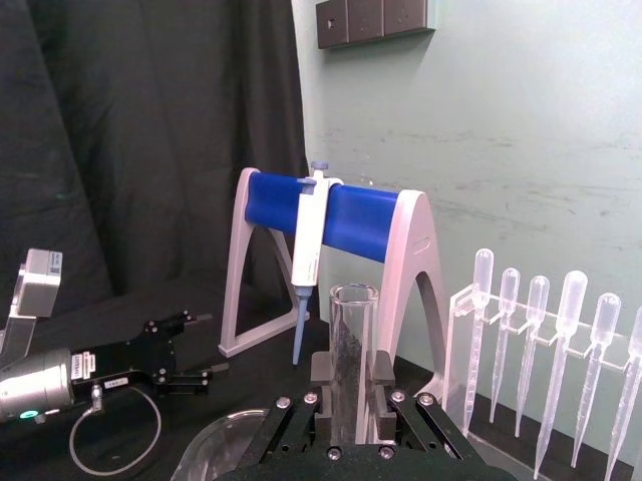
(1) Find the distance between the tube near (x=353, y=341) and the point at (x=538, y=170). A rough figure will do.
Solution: 627 mm
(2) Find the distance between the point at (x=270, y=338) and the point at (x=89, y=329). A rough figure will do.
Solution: 327 mm
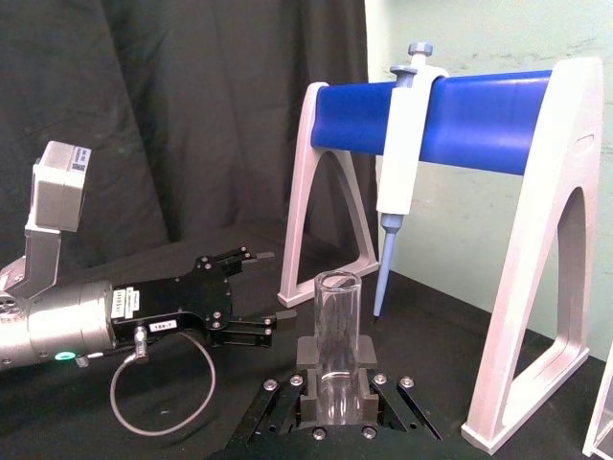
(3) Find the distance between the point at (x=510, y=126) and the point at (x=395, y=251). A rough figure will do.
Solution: 699 mm
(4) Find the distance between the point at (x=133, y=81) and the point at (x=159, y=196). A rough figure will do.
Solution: 204 mm
